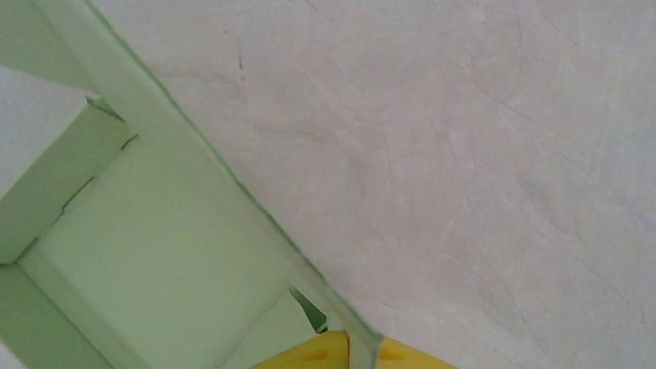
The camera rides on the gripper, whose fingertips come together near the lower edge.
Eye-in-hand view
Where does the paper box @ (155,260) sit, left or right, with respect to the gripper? Left.
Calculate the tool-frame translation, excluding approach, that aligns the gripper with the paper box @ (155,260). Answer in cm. 10.5 centimetres left, 6.2 centimetres down.
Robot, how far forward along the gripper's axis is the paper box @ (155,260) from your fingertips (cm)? 12.4 centimetres.
